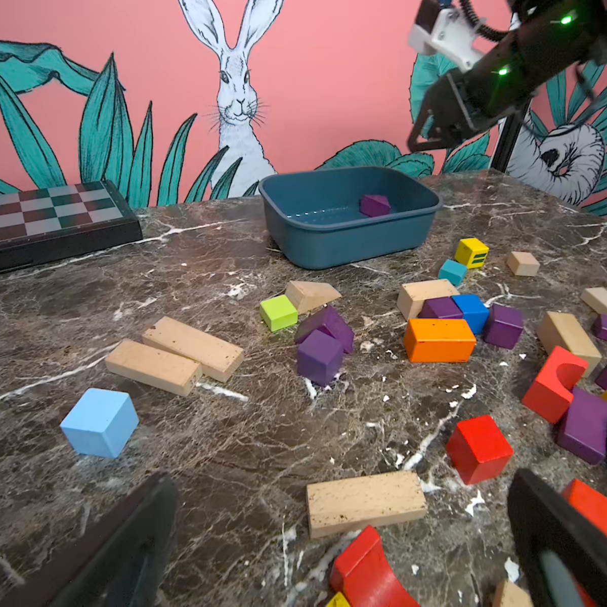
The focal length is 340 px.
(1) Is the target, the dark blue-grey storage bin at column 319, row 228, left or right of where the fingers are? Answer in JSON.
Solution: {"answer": "left"}
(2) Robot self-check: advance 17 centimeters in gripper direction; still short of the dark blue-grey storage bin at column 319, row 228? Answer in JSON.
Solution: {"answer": true}
